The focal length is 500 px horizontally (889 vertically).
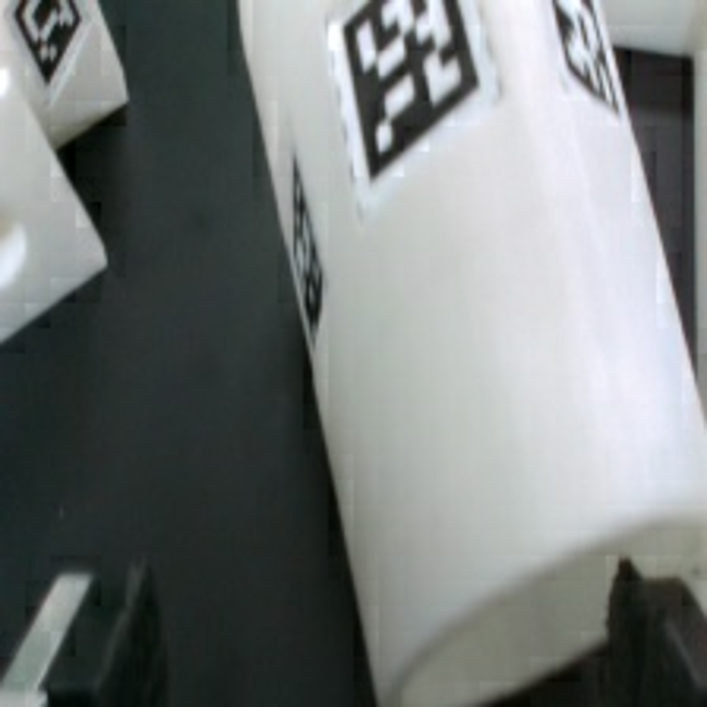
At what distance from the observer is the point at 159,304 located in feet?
0.567

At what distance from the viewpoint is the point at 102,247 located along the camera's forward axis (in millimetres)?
184

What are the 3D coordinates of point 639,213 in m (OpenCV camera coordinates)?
(0.045, -0.012, 0.081)

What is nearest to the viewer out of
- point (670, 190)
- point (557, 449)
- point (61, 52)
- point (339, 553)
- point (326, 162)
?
point (557, 449)

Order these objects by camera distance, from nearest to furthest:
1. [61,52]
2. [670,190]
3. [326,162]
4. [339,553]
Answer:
[326,162] < [339,553] < [670,190] < [61,52]

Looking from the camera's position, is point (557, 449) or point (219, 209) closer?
point (557, 449)

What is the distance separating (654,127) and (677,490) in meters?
0.125

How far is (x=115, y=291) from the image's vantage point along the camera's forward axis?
17.8 centimetres

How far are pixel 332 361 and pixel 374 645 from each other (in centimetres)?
2.9

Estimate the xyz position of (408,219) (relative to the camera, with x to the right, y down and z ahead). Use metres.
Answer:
(0.008, -0.012, 0.081)

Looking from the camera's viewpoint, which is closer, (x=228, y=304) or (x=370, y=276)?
(x=370, y=276)

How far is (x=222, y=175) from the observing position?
0.192m

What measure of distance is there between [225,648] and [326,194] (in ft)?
0.239

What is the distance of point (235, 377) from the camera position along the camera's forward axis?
156mm

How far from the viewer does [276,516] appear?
137 mm

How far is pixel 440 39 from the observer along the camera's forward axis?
0.279 ft

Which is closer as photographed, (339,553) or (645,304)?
(645,304)

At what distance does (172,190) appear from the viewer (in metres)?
0.193

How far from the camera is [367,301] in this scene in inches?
3.31

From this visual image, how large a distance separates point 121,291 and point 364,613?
12.9 centimetres

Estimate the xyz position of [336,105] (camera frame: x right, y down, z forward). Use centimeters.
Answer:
(-0.4, -2.5, 9.3)

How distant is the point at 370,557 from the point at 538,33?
0.186 feet

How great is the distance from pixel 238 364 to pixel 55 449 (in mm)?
59
